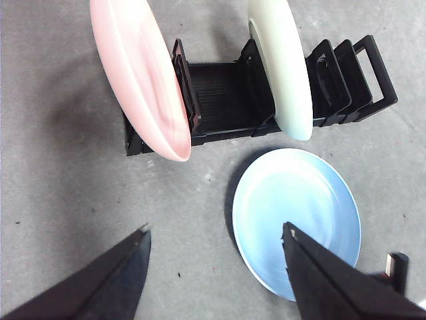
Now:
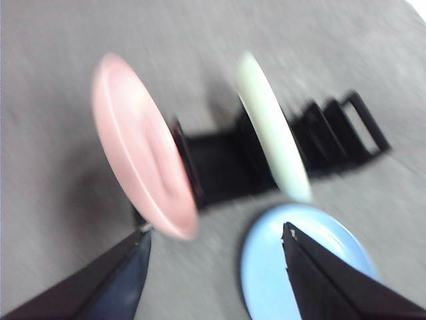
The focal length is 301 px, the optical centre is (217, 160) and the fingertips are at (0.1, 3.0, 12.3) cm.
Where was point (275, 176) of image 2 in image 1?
[280, 117]
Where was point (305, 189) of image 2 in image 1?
[308, 134]
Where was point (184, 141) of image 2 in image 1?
[186, 68]
